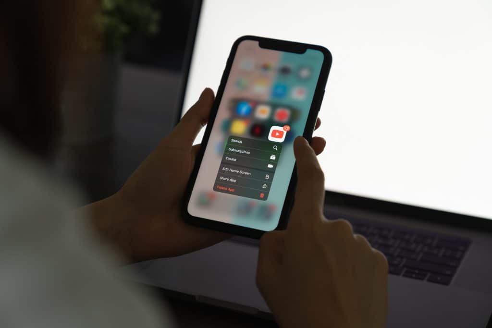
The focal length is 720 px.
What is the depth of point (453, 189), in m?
0.661
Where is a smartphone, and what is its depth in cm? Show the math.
Pixel: (256, 136)
Edge pixels: (222, 230), (290, 42)
Apparent size = sqrt((290 - 222)^2 + (230 - 42)^2) = 200 px
Physical size: about 16.3 cm
Depth = focal length * physical size / apparent size = 720 * 16.3 / 200 = 58.7 cm
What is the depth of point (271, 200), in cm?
55.9
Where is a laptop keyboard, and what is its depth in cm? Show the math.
Pixel: (416, 251)
Edge pixels: (354, 231), (459, 264)
Apparent size = sqrt((459 - 354)^2 + (264 - 231)^2) = 110 px
Physical size: about 9.7 cm
Depth = focal length * physical size / apparent size = 720 * 9.7 / 110 = 63.5 cm
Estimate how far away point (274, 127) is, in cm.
58.1
